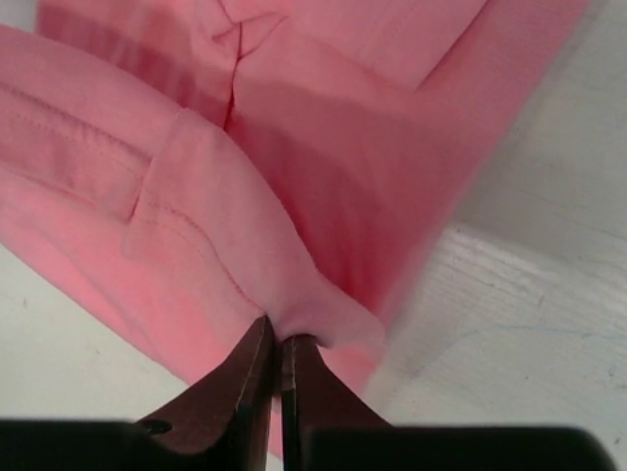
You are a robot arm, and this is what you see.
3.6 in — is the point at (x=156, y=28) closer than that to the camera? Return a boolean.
False
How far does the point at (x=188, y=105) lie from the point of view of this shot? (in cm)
Roughly 20.9 cm
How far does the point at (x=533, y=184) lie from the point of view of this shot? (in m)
Roughly 0.175 m
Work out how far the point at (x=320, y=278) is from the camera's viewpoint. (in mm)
Roughly 149 mm
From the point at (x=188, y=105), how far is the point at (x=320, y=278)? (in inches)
Roughly 4.0 in
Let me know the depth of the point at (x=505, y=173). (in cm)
Roughly 17.8 cm
